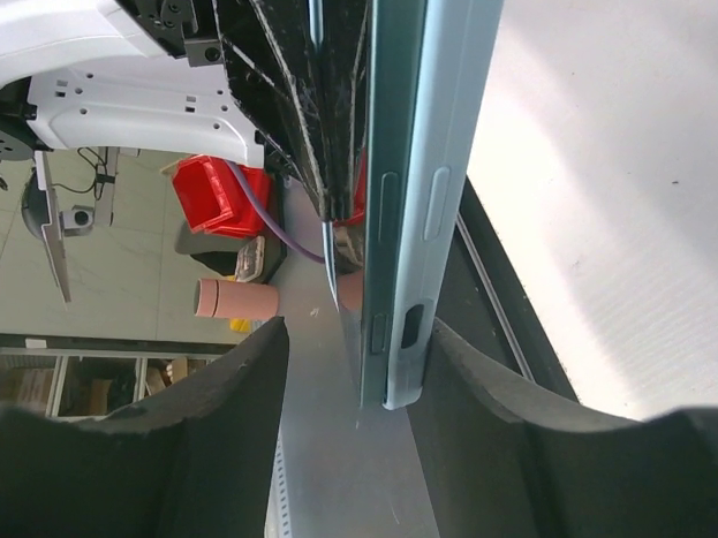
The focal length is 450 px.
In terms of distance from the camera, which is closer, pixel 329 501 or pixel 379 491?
pixel 379 491

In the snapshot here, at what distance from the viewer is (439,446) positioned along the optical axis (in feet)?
0.38

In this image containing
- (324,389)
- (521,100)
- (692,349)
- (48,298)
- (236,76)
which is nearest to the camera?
(236,76)

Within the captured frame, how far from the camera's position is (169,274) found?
2793 mm

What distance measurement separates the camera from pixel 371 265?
3.95 inches

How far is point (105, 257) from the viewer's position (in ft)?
8.66

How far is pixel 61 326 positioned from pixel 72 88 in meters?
2.43

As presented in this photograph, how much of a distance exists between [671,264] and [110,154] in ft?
2.53

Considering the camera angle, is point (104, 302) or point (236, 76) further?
point (104, 302)

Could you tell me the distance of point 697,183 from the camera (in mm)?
228

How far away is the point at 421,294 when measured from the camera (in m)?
0.11

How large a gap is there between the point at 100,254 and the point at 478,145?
278.0cm

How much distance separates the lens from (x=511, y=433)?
62mm

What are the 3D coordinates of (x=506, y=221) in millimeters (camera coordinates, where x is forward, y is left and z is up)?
(341, -112, 36)

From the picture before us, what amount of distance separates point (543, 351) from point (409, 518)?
0.664 ft

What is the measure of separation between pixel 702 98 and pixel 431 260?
0.23 metres

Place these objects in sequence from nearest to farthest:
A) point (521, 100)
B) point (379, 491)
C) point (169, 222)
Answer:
point (521, 100), point (379, 491), point (169, 222)

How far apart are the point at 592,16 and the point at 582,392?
24.4cm

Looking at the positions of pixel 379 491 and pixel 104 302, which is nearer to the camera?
pixel 379 491

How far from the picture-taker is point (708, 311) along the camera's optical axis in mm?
217

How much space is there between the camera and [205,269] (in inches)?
115.12

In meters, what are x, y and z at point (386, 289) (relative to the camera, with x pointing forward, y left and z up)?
(0.105, -0.006, -0.005)

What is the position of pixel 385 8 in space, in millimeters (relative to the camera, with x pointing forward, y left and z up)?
(66, -4, 38)
